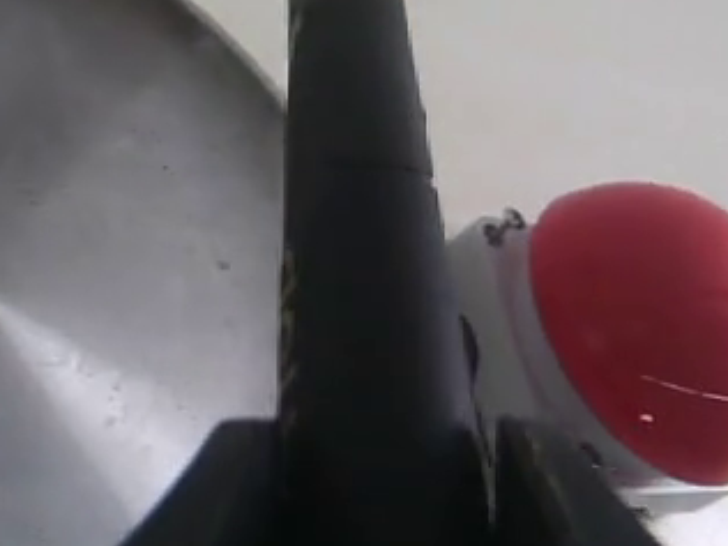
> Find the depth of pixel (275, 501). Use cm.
Pixel (275, 501) sits about 10.8 cm away.
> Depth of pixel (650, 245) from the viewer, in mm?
303 mm.
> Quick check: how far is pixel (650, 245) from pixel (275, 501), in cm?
21.5 cm or so.
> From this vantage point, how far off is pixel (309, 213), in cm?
Its depth is about 12.2 cm.
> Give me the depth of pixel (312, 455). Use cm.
Somewhere near 10.6 cm.
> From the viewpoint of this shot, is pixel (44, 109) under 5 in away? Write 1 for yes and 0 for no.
0
